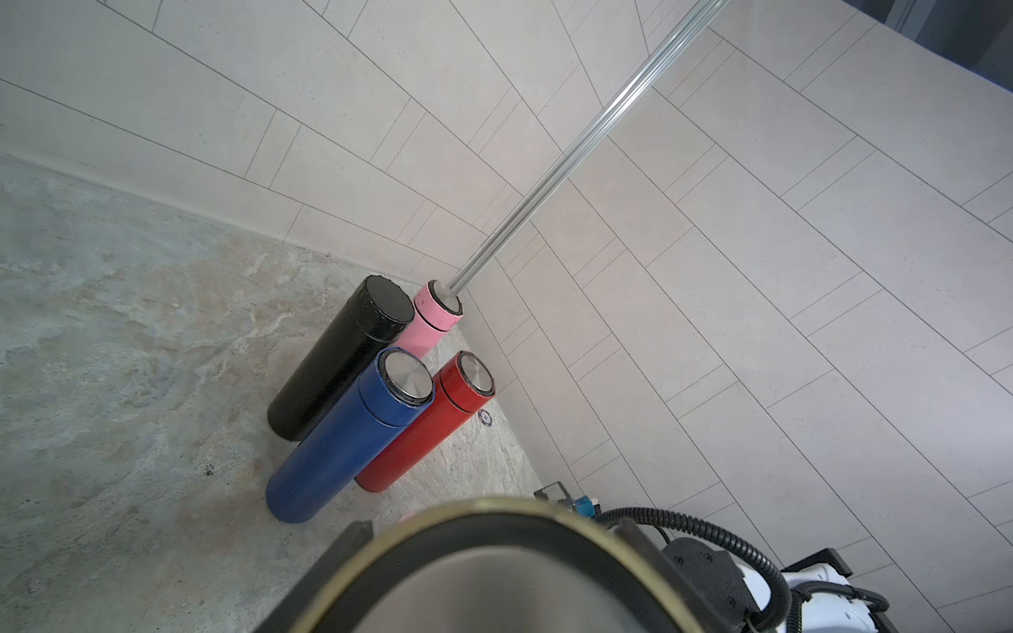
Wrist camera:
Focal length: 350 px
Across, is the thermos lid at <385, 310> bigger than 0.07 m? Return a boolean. false
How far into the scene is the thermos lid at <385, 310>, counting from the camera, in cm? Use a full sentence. From where the picture was taken, the thermos lid at <385, 310> is about 34.6 cm away.
